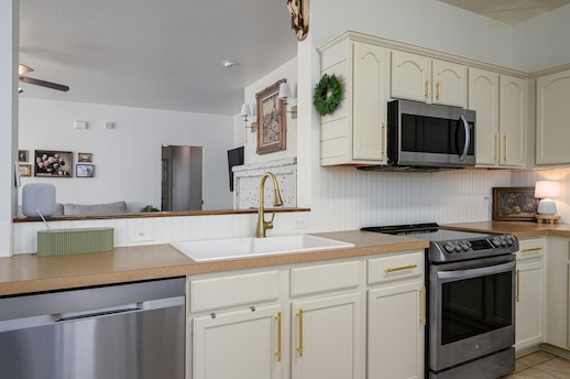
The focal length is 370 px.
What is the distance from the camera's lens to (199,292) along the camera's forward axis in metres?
1.45

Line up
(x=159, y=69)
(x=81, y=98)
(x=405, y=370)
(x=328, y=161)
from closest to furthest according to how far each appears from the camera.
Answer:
(x=405, y=370), (x=328, y=161), (x=159, y=69), (x=81, y=98)

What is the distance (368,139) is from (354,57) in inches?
18.8

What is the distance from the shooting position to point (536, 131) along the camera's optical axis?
9.80ft

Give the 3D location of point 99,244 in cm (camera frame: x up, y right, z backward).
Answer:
(-25, -86, -170)

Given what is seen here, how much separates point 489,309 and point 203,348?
1775mm

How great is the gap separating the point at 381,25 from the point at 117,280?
8.16 ft

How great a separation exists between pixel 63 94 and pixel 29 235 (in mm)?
4595

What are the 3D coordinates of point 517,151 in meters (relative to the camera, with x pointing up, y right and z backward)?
(0.29, 1.79, -2.94)

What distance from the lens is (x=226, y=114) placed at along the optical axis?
6956mm

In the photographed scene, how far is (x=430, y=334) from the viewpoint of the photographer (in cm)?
207

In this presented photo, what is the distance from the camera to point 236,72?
15.1 feet

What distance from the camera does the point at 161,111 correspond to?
652cm

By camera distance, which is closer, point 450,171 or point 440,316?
point 440,316

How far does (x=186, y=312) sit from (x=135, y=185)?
535 centimetres

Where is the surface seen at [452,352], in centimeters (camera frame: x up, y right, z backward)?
(-91, 94, -210)

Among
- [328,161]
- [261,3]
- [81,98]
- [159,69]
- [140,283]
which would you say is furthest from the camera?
[81,98]

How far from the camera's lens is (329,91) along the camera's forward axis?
229 centimetres

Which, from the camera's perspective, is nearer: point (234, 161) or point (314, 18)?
point (314, 18)

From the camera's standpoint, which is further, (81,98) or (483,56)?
(81,98)

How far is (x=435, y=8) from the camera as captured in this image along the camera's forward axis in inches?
120

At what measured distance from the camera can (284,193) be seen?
13.8 feet

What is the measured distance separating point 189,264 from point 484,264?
1.77 meters
